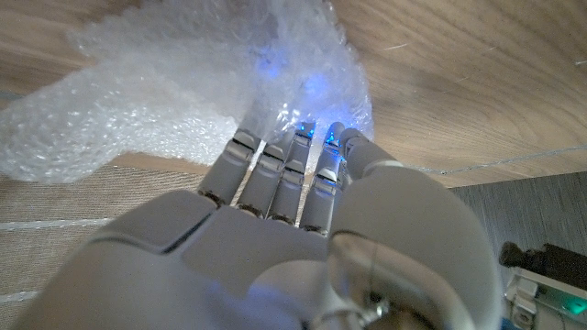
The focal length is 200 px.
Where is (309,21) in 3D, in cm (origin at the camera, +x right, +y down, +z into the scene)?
(0.6, -6.7, 9.7)

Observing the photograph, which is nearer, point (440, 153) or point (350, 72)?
point (350, 72)

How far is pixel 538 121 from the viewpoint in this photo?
0.193m

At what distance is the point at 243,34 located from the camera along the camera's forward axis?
0.345ft

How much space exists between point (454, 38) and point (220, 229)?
14.6cm

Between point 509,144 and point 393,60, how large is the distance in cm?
23.5

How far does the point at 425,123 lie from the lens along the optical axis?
20.2cm

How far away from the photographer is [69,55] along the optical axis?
0.428ft

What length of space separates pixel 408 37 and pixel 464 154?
255 mm

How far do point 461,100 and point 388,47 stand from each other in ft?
0.306

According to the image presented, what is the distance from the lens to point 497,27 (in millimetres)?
105

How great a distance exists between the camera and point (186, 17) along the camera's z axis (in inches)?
3.91

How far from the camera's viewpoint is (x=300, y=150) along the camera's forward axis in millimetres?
128

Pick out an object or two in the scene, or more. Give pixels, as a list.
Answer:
- wrap [174, 87]

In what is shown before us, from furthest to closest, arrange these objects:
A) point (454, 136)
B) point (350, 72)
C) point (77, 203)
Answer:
point (77, 203) > point (454, 136) > point (350, 72)

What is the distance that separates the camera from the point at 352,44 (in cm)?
11.4

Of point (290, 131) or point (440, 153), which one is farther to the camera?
point (440, 153)

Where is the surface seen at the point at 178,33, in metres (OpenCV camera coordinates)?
(-0.062, -0.067, 0.106)
